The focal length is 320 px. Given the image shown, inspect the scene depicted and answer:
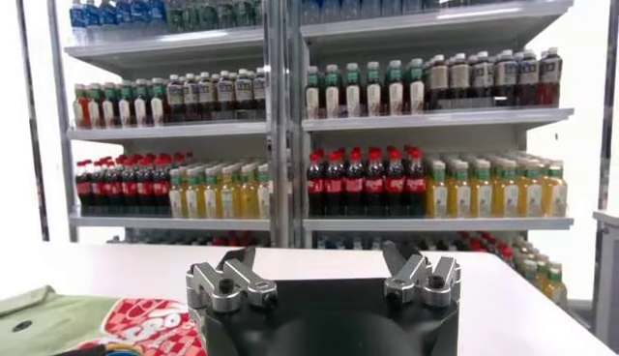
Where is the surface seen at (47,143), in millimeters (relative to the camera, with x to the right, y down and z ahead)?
(-1705, -231, 2017)

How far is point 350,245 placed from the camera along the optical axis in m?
1.276

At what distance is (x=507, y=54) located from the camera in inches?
41.12

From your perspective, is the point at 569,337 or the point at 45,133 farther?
the point at 45,133

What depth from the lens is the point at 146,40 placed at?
1221 millimetres

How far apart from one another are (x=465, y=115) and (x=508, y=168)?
221 millimetres

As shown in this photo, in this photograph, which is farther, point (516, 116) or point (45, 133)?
point (45, 133)

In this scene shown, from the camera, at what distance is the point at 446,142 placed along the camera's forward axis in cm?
137.8

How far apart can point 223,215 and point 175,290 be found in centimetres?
77.4

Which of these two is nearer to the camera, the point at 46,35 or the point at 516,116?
the point at 516,116

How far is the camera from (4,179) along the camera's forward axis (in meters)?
2.082

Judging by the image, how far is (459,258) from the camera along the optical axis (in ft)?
1.787

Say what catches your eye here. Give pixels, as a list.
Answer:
- shirt [97,324]

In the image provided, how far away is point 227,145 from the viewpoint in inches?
59.65

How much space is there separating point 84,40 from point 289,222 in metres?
1.173

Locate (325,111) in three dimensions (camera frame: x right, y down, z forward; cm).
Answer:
(4.6, -24.8, 116.2)

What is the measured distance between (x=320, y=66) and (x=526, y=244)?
1.112m

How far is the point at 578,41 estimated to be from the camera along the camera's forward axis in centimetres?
129.3
